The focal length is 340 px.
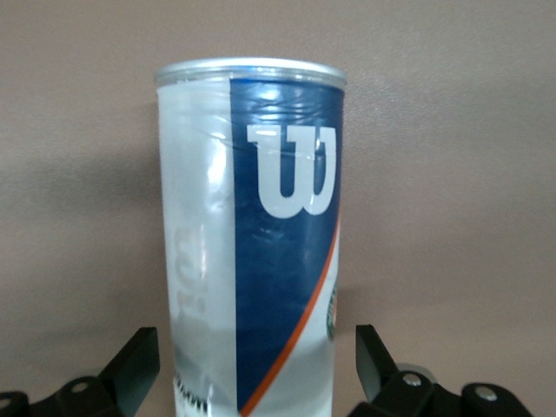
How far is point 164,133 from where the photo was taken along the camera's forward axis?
4.50 inches

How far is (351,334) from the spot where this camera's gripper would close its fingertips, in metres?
0.059

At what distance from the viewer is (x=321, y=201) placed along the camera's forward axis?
115mm

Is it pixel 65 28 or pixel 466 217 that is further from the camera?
pixel 466 217

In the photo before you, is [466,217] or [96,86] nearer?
[96,86]

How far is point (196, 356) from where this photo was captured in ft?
0.393

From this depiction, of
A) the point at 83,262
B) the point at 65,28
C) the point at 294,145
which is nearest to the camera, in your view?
the point at 294,145

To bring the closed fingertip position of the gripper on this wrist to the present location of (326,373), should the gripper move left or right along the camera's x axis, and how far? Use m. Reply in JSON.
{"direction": "right", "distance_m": 0.029}

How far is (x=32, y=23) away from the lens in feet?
0.498

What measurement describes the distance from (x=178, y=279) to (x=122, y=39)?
116 mm

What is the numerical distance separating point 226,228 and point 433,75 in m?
0.129

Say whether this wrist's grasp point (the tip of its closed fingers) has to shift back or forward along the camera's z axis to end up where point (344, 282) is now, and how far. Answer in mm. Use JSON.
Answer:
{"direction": "forward", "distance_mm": 20}

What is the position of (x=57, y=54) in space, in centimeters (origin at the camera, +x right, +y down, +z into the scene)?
(-10.3, -7.2, 15.5)

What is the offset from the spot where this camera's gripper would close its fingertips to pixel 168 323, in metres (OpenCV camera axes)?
(-0.051, 0.003, 0.020)

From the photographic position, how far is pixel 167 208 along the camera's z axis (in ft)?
0.396

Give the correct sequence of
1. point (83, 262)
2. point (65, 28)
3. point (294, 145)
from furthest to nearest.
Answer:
point (83, 262) → point (65, 28) → point (294, 145)

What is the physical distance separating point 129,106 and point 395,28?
133mm

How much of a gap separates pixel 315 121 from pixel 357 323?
0.127m

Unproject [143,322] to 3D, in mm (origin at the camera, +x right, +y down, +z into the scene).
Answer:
(-75, 62, 184)

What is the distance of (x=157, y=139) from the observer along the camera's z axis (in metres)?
0.164

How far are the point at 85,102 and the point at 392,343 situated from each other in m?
0.206

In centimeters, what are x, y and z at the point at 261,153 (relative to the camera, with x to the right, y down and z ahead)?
(-0.6, -1.8, 10.5)

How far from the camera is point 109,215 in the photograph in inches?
6.73

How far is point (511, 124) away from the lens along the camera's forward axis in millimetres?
170

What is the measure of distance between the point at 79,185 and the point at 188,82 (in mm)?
100

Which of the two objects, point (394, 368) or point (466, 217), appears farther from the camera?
point (466, 217)

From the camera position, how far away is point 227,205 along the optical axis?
107 mm
